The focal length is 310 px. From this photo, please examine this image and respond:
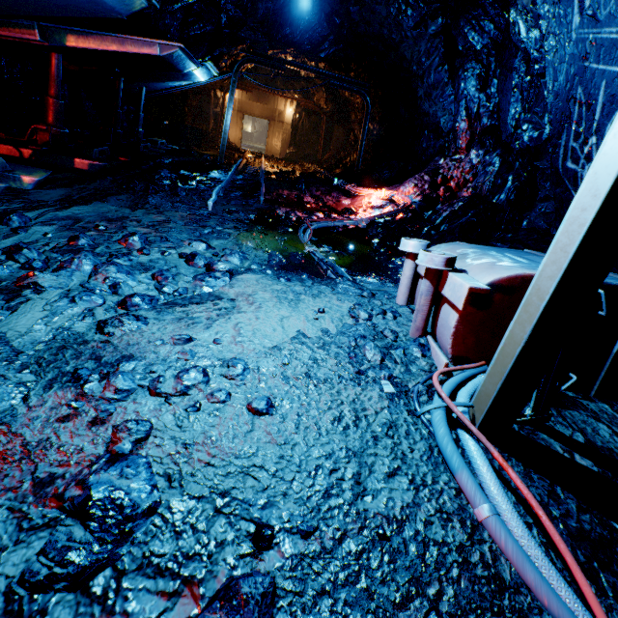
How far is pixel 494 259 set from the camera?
2369 mm

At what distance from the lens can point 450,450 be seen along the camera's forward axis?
1.42 meters

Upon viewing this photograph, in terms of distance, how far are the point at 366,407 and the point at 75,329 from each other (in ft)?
5.69

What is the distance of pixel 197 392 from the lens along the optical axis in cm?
150

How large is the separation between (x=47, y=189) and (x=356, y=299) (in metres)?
4.18

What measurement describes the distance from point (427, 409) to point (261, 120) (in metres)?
57.4

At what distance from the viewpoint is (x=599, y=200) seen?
43.1 inches

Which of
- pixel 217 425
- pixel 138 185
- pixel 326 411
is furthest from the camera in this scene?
pixel 138 185

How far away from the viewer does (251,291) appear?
2699 mm

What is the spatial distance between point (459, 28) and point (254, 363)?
26.7 feet

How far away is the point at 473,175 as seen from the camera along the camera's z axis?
605cm

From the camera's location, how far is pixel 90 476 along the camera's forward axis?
105 cm

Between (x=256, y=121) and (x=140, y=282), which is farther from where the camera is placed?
(x=256, y=121)

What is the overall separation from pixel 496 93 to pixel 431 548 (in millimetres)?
8024

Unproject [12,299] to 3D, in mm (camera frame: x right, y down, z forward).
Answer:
(-1789, -55, 1861)

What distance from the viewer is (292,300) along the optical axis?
2.65m

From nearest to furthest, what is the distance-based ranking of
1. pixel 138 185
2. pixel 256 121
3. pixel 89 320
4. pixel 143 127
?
pixel 89 320 → pixel 138 185 → pixel 143 127 → pixel 256 121

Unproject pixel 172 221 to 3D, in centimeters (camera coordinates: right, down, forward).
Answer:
(-178, -114, 402)

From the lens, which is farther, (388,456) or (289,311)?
(289,311)

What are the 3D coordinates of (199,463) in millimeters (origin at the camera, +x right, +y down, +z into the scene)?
(-423, 598, 1192)

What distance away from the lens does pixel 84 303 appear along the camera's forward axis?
202cm

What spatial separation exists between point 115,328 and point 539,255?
3551 mm

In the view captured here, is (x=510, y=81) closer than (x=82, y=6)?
No
